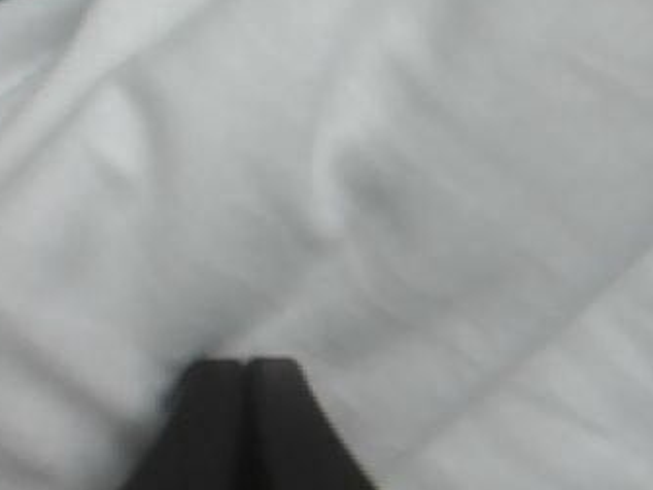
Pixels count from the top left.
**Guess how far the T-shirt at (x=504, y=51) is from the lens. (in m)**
It's roughly 0.122 m from the lens.

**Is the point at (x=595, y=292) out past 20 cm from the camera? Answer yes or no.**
no

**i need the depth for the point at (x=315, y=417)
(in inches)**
Roughly 4.0 in.

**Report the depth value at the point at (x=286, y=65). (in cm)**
About 11.6 cm.

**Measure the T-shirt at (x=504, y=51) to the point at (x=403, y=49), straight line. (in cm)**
approx 1.3 cm

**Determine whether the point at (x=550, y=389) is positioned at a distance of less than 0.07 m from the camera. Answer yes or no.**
no

